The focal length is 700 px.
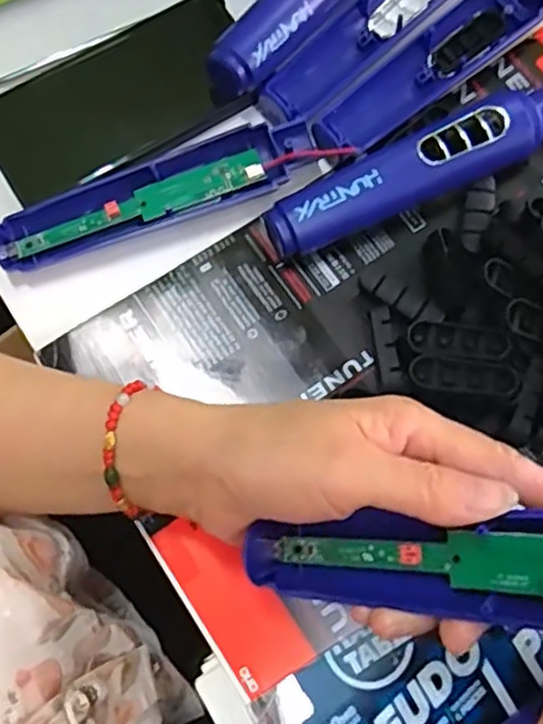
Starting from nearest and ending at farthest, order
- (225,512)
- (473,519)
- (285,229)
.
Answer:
(473,519), (225,512), (285,229)

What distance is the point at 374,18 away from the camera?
1.308ft

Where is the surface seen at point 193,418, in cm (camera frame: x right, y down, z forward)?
(-2.9, 2.1, 26.5)

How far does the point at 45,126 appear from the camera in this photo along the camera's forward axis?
534mm

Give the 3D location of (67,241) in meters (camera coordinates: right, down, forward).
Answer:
(-0.107, -0.063, 0.365)

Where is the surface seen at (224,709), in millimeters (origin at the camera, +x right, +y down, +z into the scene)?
(-20, 151, 311)

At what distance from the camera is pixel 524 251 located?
0.338 m

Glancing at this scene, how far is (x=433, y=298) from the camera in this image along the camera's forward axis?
35.2 cm

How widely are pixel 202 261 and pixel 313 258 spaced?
0.193ft

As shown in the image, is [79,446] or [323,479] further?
[79,446]

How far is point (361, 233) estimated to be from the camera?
14.65 inches

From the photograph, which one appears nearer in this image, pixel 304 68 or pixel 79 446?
pixel 79 446

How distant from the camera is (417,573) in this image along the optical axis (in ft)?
0.839

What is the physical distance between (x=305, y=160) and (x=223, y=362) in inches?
4.51

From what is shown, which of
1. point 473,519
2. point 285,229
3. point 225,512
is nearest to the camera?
point 473,519

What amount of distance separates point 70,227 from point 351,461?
21.3 cm

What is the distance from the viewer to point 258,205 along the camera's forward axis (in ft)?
1.214

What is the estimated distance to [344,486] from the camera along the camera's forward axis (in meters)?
0.235

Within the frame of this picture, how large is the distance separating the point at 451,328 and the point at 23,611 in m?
0.223

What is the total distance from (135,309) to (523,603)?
0.746 feet

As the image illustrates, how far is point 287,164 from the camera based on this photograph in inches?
14.25

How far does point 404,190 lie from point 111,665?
25.9 cm

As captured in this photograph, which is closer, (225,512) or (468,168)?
(225,512)
